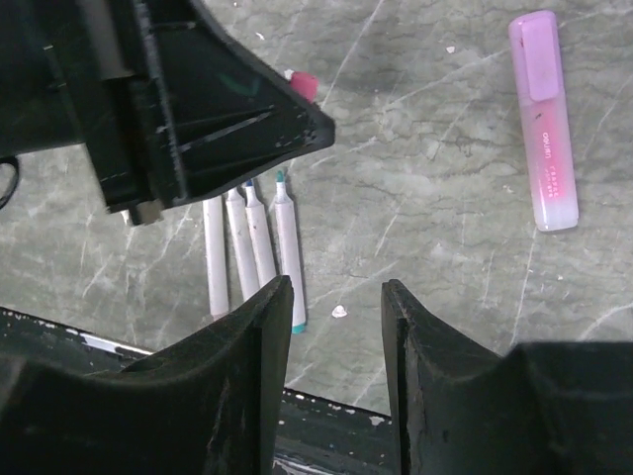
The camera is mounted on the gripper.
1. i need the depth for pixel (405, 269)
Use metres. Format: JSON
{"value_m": 0.279}
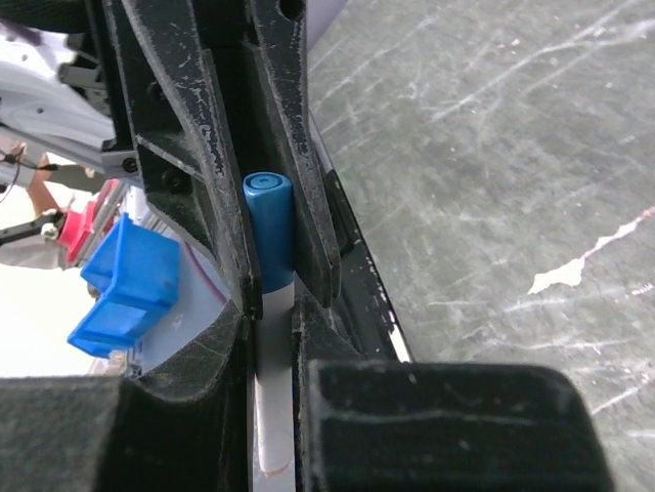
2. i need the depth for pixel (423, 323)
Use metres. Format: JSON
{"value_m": 0.365}
